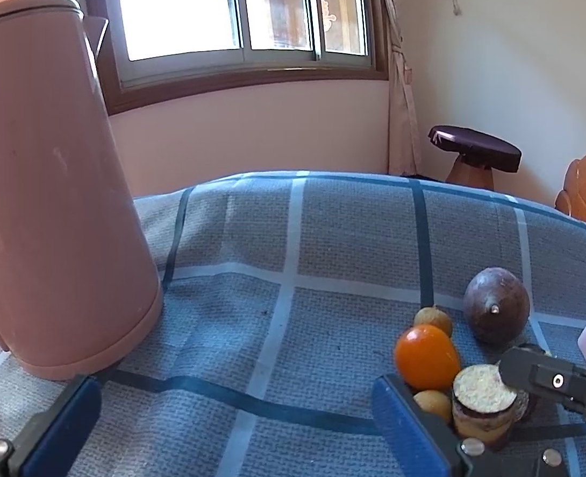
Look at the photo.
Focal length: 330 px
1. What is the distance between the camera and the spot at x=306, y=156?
1.574 meters
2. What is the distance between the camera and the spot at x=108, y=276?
0.175 meters
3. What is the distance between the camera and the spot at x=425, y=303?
0.224 meters
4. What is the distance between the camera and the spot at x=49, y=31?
0.110 meters
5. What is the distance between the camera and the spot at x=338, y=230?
0.254 meters
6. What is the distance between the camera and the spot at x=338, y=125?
1.713 meters
